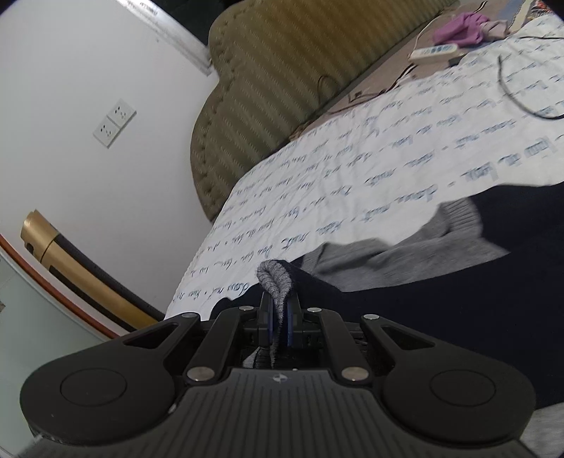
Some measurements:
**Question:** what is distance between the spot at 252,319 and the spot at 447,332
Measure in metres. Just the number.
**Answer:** 0.135

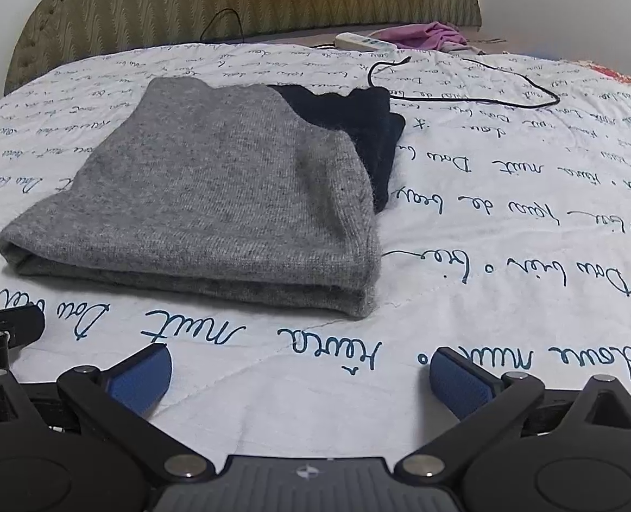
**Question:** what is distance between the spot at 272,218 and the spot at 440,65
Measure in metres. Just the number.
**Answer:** 0.538

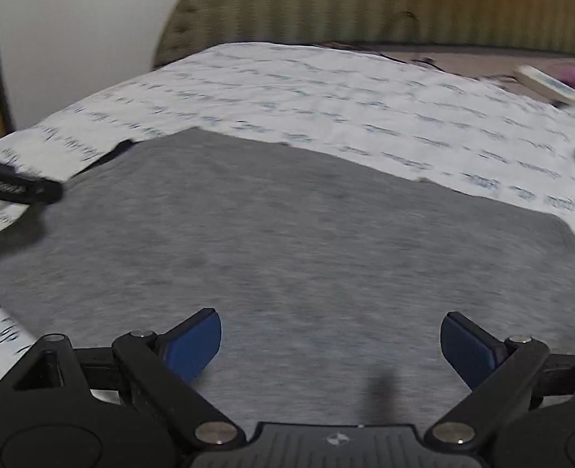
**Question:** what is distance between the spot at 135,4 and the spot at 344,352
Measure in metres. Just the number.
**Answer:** 0.996

